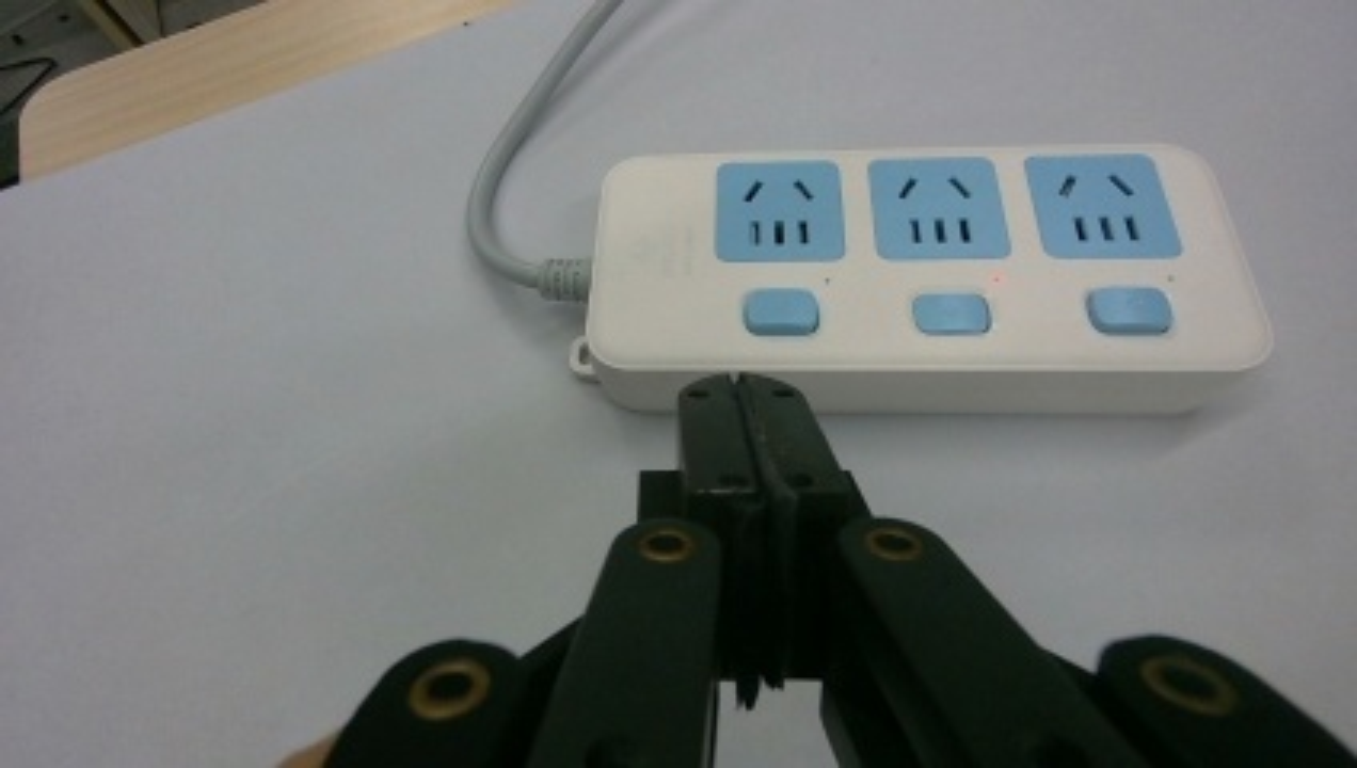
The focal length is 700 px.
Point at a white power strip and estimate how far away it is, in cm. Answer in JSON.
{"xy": [929, 276], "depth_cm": 17.6}
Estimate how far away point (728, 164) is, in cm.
19.7
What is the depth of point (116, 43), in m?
1.343
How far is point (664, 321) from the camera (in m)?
0.177
